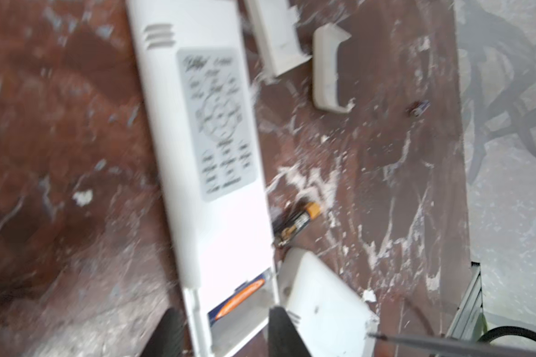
On screen, must the seated battery at x=238, y=299 move down or up to reach the dark loose battery at x=297, y=221? Up
Which direction should the gripper move sideways to give the dark loose battery at x=297, y=221 a wide berth? Left
If we drive the gripper forward 0.066 meters, do the fingertips stop short of the point where they'd be even with the seated battery at x=238, y=299? Nope
